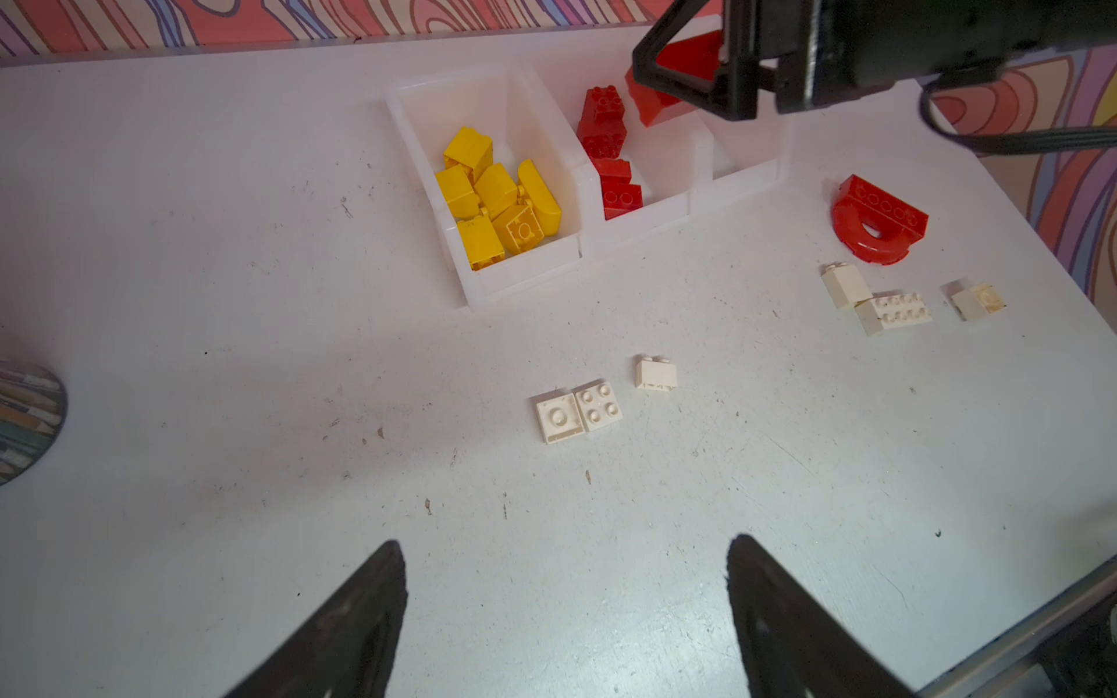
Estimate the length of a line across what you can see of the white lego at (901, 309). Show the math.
Actual size ~ 6.9 cm
Opposite edges: (860, 319), (924, 304)
Size in pixels = sqrt((924 - 860)**2 + (319 - 304)**2) = 66 px
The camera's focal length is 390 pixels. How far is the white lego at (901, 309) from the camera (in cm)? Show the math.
Depth = focal length * actual size / size in pixels = 390 * 6.9 / 66 = 40.8 cm
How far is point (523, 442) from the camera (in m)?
0.316
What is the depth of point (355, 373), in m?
0.314
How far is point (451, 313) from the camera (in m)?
0.344
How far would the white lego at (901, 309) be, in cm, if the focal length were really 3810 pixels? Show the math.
Depth = focal length * actual size / size in pixels = 3810 * 6.9 / 66 = 398.3 cm
